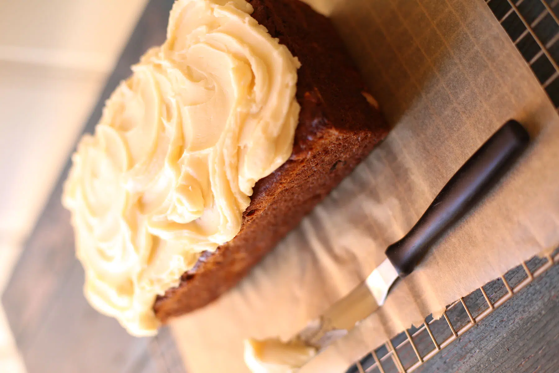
Find the distance between the offset frosting knife and the camera. In inches, please. Just the number.
13.2
